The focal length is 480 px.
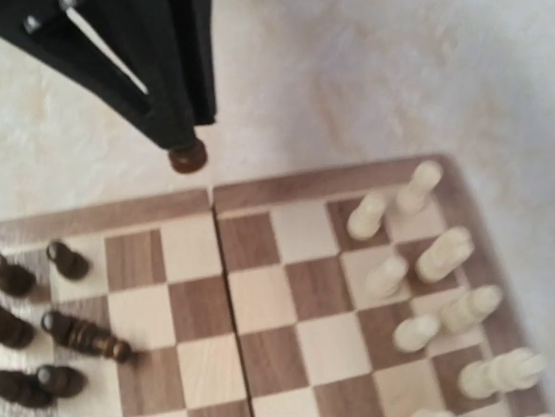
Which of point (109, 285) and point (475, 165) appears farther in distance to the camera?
point (475, 165)

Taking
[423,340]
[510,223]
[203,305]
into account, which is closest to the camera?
[423,340]

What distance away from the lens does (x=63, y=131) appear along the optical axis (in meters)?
0.296

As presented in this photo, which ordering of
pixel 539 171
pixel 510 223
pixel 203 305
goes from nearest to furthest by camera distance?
pixel 203 305 → pixel 510 223 → pixel 539 171

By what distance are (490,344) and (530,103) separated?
20.3cm

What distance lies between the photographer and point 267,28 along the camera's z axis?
0.351m

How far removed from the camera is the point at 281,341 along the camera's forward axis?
221 millimetres

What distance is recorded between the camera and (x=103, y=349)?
200 mm

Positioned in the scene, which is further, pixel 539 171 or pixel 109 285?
pixel 539 171

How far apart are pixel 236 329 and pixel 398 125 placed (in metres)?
0.178

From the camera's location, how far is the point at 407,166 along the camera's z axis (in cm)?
27.2

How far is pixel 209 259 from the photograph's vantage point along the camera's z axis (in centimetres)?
23.7

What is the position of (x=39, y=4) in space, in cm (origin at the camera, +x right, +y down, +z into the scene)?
(-6.6, -5.8, 12.0)

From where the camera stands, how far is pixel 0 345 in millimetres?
209

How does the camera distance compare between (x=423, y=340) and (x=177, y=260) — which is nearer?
(x=423, y=340)

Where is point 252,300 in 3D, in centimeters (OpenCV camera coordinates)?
(-1.2, 4.4, 22.9)

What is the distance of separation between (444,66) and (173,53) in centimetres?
26.5

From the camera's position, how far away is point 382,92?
1.080 ft

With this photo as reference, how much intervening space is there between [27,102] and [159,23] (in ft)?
0.729

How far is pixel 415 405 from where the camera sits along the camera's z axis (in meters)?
0.211

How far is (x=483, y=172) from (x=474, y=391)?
0.152 m

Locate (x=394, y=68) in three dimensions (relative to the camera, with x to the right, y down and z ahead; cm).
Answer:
(8.6, -10.3, 34.1)

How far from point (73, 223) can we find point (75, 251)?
0.023m
